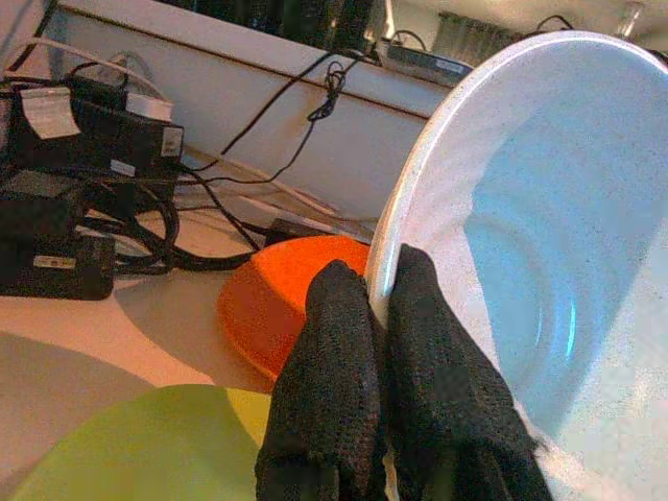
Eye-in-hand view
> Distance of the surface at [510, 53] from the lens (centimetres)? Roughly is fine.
10
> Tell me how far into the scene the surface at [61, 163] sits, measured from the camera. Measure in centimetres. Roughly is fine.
44
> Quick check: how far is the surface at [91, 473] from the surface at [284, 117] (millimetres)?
417
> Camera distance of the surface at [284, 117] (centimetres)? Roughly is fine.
50
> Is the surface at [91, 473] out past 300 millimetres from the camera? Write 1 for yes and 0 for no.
0
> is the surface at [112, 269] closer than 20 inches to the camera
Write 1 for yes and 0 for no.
1
